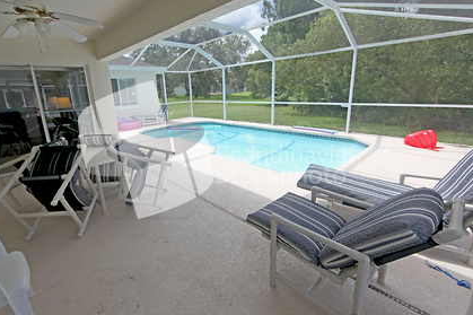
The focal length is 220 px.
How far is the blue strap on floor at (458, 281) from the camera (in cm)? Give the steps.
Edge pixels: (426, 264), (471, 287)
Real size ~ 34.6 cm
Apparent size = sqrt((471 - 426)**2 + (287 - 264)**2) = 51 px
Depth = focal length * real size / apparent size = 220 * 34.6 / 51 = 149.3 cm
